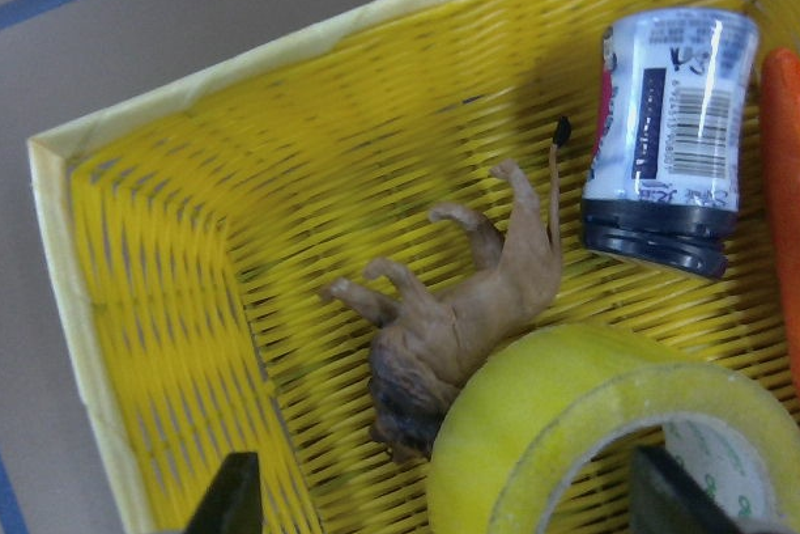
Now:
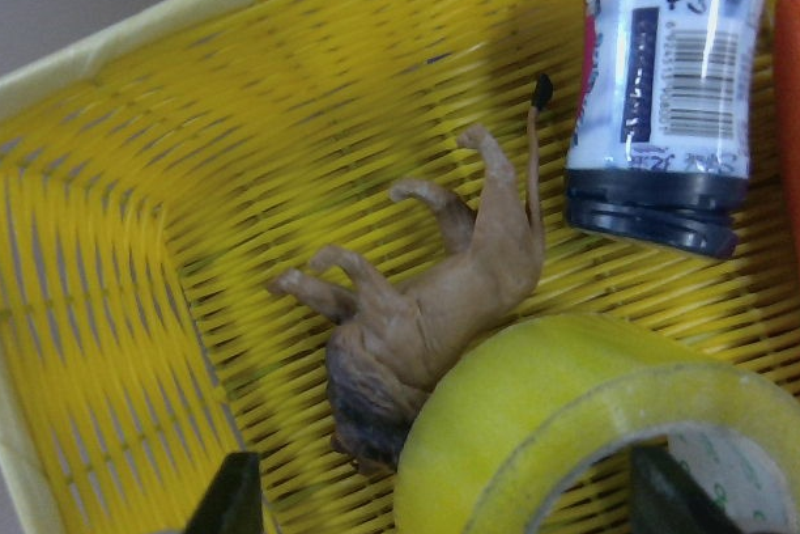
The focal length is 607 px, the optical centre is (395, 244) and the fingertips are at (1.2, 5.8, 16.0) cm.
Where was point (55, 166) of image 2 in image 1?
[143, 183]
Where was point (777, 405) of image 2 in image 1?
[758, 401]
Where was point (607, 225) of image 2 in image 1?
[618, 247]
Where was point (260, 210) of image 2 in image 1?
[312, 225]
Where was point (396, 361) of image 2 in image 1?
[434, 360]
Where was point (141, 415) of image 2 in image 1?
[206, 403]
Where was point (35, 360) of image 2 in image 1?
[125, 350]
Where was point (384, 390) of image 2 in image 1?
[423, 385]
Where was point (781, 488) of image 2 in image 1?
[761, 474]
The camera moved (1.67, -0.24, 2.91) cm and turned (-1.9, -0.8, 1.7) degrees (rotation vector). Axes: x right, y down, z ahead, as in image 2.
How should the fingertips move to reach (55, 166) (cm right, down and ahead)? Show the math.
Match in image 1: (143, 183)
Lens distortion: small
Without the rotation = (143, 183) rotated by (1.9, 0.8, -1.7) degrees = (150, 170)
Shift in x = 150 - 55 = 95 px
Pixels from centre = 150 - 395 = -245 px
Depth = (focal length * move right - pixels from centre * move ahead) / shift = (607 * 1.67 - (-245) * 2.91) / 95 = (1013.69 - (-712.95)) / 95 = 1726.64 / 95 = 18.2 cm
Right of the camera = (x - centre x) * depth / focal length = (55 - 395) * 18.2 / 607 = -10.2 cm
Down from the camera = (y - centre y) * depth / focal length = (166 - 244) * 18.2 / 607 = -2.3 cm
Offset = (right, down, depth) - fingertips = (-10.2, -2.3, 18.2) - (1.2, 5.8, 16.0) = (-11.4, -8.1, 2.2) cm
Is that point where the fingertips would close? no
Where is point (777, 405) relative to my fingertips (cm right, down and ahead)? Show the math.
Match in image 1: (758, 401)
Lens distortion: small
Without the rotation = (758, 401) rotated by (1.9, 0.8, -1.7) degrees = (771, 370)
Shift in y = 370 - 405 = -35 px
Pixels from centre = 370 - 244 = 126 px
Depth = (focal length * move down - pixels from centre * move ahead) / shift = (607 * (-0.24) - 126 * 2.91) / (-35) = (-145.68 - 366.66) / (-35) = -512.34 / (-35) = 14.6 cm
Right of the camera = (x - centre x) * depth / focal length = (777 - 395) * 14.6 / 607 = 9.2 cm
Down from the camera = (y - centre y) * depth / focal length = (405 - 244) * 14.6 / 607 = 3.9 cm
Offset = (right, down, depth) - fingertips = (9.2, 3.9, 14.6) - (1.2, 5.8, 16.0) = (8.0, -1.9, -1.4) cm
Is that point where the fingertips would close? no
